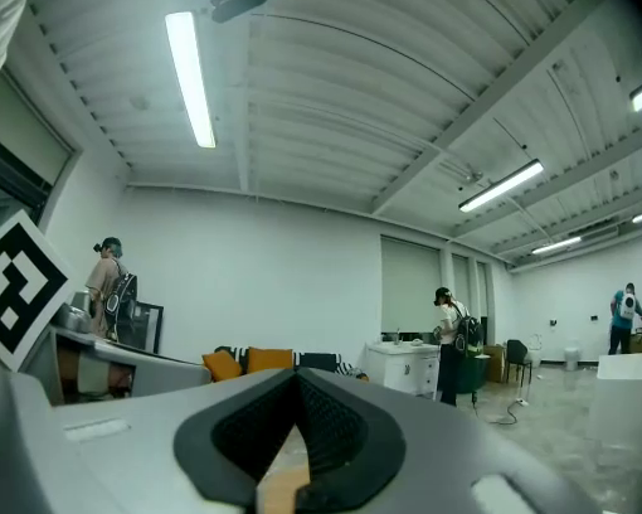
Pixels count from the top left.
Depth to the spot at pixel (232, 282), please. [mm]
About 2160mm.
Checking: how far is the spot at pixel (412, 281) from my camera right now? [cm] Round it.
About 320cm.
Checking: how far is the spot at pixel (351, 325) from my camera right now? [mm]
About 2479mm.
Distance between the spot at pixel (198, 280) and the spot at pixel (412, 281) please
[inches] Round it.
About 131in.
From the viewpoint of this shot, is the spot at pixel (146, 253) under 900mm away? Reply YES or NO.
NO.
